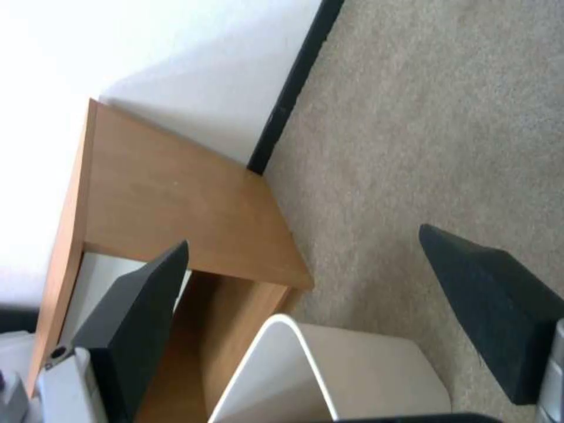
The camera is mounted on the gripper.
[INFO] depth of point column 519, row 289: 3.1 inches
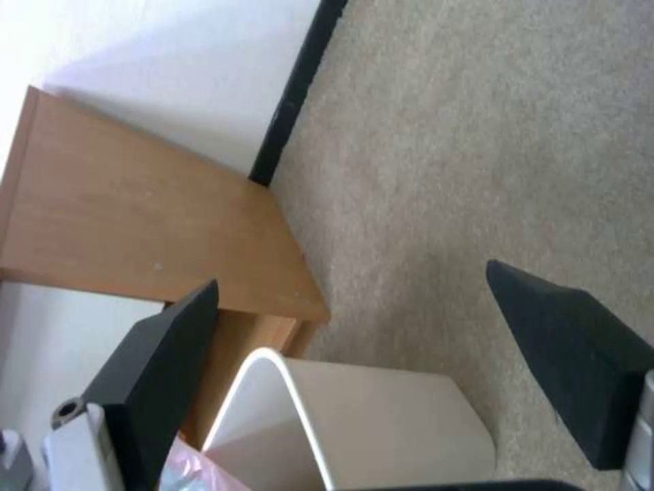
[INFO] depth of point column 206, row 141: 26.4 inches
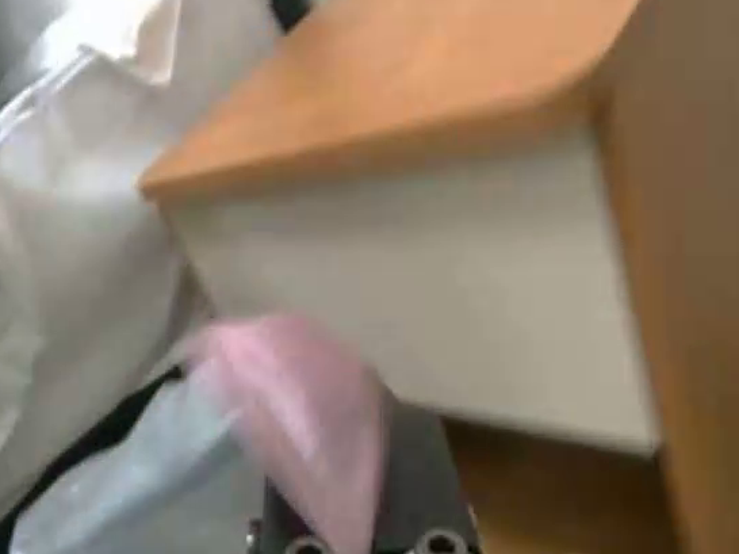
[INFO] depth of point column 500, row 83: 12.0 inches
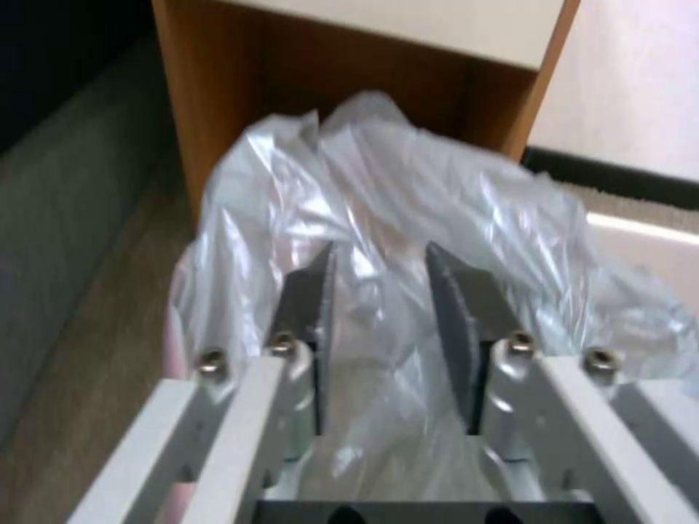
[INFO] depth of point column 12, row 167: 13.6 inches
